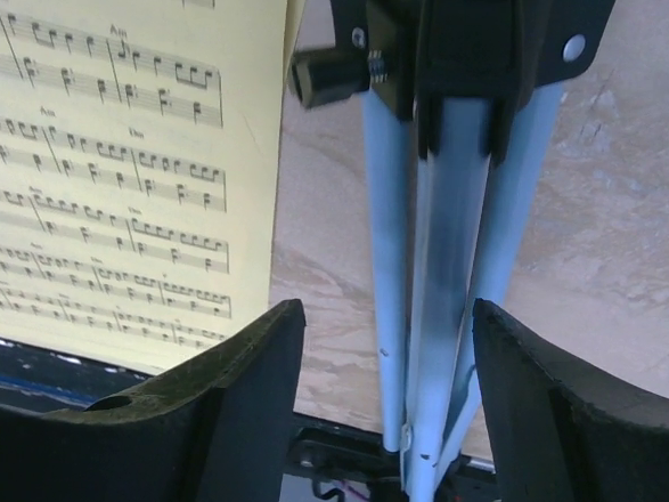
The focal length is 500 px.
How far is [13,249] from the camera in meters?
0.252

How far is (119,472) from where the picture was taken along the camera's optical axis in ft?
0.173

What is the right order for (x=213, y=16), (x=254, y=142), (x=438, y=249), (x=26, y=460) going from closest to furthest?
(x=26, y=460) → (x=438, y=249) → (x=213, y=16) → (x=254, y=142)

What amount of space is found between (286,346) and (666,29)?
0.409 feet

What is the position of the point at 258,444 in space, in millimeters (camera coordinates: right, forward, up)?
(-14, 96, -37)

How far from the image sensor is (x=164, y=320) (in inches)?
11.03

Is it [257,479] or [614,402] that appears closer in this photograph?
[614,402]

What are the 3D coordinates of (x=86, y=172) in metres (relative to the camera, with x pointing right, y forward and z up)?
(-0.094, 0.200, 0.030)

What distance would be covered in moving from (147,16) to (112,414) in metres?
0.118

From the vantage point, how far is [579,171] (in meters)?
0.155

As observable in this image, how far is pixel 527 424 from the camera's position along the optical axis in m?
0.086

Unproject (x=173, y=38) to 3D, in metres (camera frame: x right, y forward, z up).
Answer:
(-0.046, 0.148, 0.061)

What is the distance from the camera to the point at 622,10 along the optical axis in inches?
4.55

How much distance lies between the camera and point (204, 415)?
0.072 metres

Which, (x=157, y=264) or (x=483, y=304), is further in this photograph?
(x=157, y=264)

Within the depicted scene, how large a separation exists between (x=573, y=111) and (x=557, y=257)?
68mm

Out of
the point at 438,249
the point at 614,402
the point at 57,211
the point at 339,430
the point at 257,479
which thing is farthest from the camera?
the point at 339,430

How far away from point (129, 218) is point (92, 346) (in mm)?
137

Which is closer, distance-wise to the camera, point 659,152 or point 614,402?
point 614,402

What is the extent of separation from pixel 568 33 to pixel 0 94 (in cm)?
17.8

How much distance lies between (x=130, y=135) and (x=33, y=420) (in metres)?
0.154

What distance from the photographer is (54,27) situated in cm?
15.3

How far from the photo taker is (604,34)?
0.397 feet
